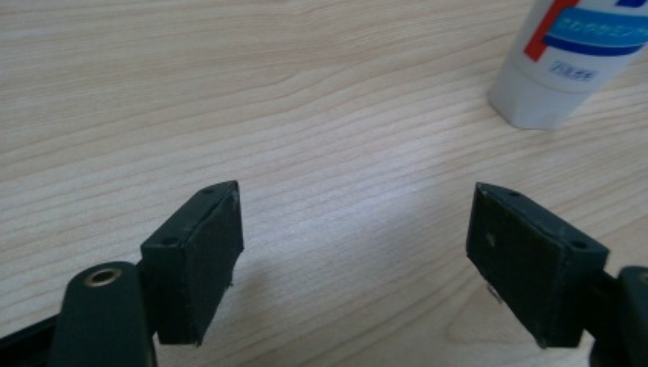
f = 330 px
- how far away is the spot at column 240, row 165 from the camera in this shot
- Roughly 13.7 centimeters
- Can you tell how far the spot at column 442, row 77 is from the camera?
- Roughly 17.0 centimeters
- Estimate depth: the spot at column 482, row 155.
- Roughly 14.5 centimeters
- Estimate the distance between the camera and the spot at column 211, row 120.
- Roughly 14.8 centimeters
